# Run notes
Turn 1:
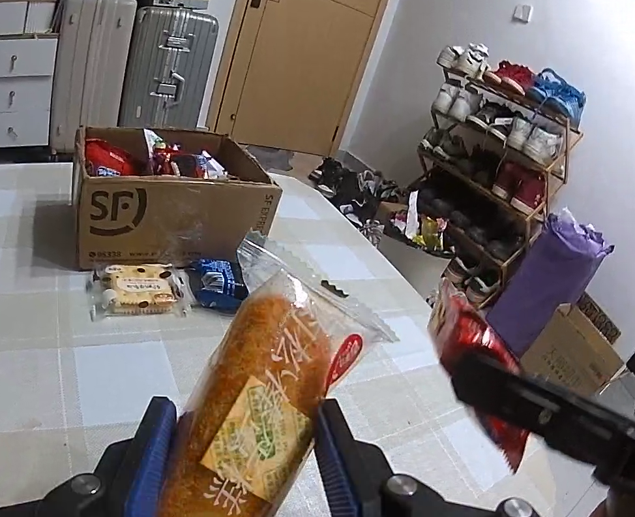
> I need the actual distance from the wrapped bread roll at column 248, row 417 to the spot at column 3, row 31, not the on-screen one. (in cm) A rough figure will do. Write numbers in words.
two hundred eighteen centimetres
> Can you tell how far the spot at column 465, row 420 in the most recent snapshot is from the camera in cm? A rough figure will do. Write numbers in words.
thirty-nine centimetres
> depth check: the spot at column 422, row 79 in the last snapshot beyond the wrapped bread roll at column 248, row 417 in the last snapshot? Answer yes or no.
yes
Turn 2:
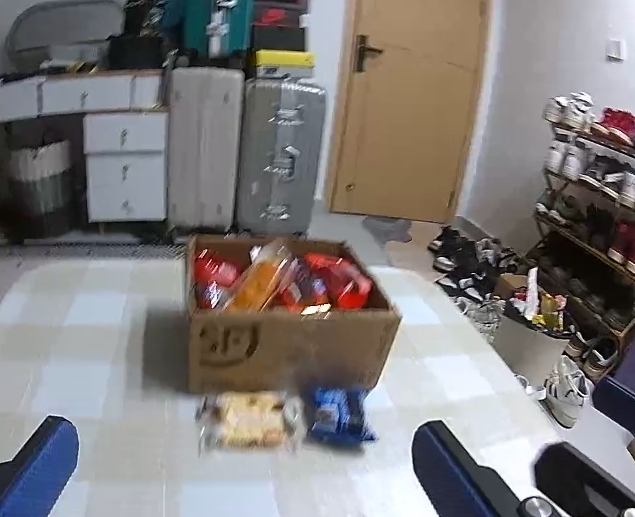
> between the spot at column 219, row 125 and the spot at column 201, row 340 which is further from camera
the spot at column 219, row 125
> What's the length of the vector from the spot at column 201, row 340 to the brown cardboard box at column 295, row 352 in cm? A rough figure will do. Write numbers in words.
ten centimetres
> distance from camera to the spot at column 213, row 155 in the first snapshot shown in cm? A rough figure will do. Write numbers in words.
fifty-five centimetres
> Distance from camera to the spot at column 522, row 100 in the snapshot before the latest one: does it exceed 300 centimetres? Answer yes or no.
no
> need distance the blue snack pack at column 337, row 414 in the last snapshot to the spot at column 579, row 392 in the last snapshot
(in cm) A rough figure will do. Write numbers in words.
one hundred thirty-six centimetres
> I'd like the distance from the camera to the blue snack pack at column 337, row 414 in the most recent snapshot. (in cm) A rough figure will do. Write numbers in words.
thirty-nine centimetres
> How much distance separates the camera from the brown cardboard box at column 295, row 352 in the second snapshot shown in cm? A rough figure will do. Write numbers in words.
forty centimetres
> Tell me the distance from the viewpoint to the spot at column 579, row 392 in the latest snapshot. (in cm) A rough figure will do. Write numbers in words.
one hundred twenty-three centimetres
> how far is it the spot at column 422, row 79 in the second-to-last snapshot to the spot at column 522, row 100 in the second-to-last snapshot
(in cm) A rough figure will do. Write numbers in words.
one hundred twenty-nine centimetres
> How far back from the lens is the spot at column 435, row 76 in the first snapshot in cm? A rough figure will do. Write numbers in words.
two hundred seventy-seven centimetres
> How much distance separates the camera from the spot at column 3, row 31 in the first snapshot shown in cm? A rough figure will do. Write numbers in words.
one hundred twenty-four centimetres
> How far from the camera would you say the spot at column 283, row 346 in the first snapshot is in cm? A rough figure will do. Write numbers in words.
twelve centimetres
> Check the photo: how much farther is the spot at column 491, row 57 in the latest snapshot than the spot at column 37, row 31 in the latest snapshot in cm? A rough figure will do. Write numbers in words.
one hundred thirty-seven centimetres
